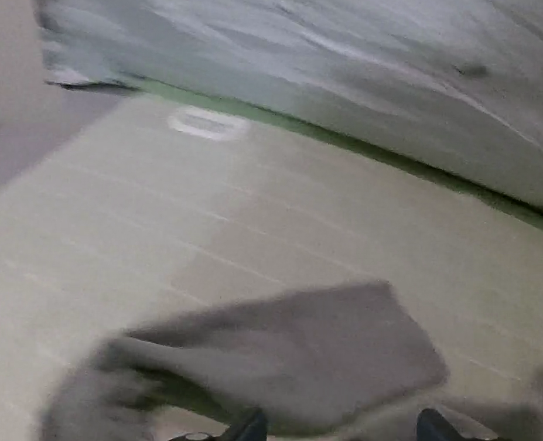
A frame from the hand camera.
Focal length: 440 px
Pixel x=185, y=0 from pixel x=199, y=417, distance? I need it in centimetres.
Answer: 43.6 cm
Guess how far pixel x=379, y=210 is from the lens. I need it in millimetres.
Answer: 431 mm
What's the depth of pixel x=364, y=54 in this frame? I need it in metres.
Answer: 0.413 m
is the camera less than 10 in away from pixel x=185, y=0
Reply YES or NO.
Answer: NO
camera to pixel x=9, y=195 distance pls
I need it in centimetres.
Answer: 42.7 cm
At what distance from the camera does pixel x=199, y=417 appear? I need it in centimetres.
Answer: 25.7 cm
